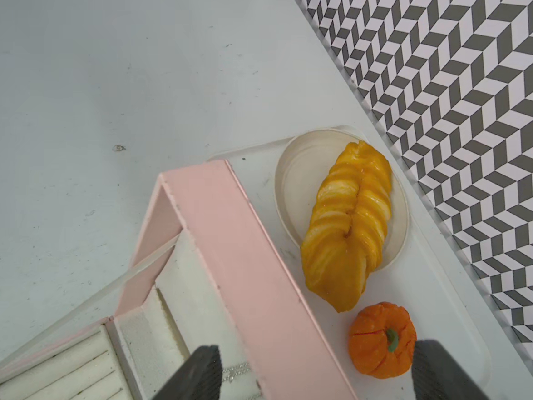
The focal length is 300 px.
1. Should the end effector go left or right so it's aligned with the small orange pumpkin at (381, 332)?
right
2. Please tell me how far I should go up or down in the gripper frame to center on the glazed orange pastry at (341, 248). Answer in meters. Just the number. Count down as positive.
+0.125
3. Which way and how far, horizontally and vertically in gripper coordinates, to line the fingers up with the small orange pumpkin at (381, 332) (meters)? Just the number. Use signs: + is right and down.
(+0.086, +0.197)
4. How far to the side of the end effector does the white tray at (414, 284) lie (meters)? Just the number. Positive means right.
+0.156
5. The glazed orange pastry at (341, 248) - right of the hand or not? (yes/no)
yes
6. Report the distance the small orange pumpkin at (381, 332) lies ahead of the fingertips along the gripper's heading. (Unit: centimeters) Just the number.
16.4
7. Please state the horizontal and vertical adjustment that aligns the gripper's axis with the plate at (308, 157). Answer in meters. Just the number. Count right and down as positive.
(+0.012, +0.086)
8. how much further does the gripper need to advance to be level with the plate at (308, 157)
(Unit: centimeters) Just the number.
34.6
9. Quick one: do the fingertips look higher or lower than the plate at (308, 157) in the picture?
lower
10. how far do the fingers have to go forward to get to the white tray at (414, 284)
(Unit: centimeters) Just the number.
25.3
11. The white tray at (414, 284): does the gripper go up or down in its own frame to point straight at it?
down
